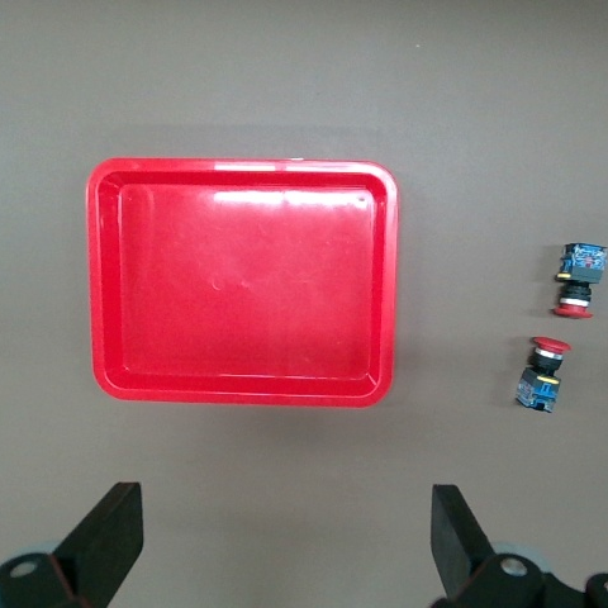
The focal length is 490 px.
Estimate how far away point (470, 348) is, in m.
0.563
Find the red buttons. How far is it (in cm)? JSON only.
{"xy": [542, 375], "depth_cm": 54.0}
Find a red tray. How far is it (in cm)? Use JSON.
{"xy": [242, 171], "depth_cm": 52.0}
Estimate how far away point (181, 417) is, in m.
0.588
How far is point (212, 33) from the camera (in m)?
0.518
